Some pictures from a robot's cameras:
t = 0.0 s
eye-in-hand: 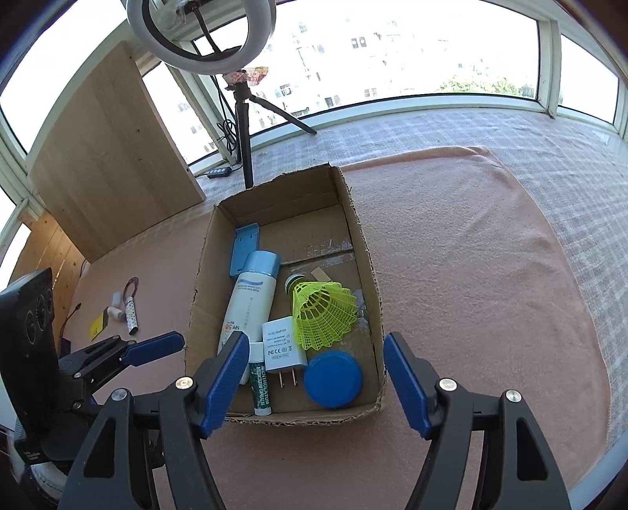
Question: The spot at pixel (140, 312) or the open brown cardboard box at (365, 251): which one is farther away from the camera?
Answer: the spot at pixel (140, 312)

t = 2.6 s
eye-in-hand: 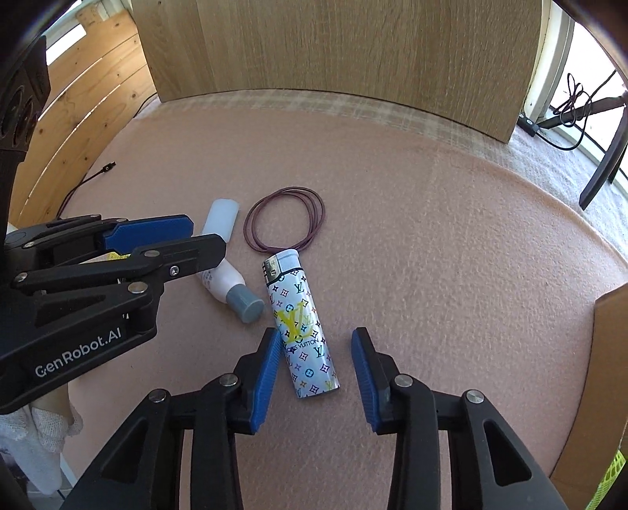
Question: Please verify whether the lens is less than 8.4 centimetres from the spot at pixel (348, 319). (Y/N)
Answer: N

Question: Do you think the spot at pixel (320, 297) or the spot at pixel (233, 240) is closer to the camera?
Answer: the spot at pixel (320, 297)

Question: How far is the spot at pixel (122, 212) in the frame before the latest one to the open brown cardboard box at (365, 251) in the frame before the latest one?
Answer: approximately 57.8 centimetres

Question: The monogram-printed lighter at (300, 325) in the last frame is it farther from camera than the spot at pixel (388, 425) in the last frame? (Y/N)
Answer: Y

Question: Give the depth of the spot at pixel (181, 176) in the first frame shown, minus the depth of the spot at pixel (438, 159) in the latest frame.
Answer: 23.5 centimetres

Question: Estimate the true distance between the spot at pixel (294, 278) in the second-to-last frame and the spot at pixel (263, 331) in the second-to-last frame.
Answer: approximately 6.2 centimetres

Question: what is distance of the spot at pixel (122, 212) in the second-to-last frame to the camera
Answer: approximately 43.7 centimetres

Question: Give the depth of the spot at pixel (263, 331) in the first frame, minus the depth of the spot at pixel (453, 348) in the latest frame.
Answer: 10.4 centimetres

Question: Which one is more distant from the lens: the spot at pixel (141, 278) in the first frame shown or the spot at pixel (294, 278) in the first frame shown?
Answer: the spot at pixel (141, 278) in the first frame shown

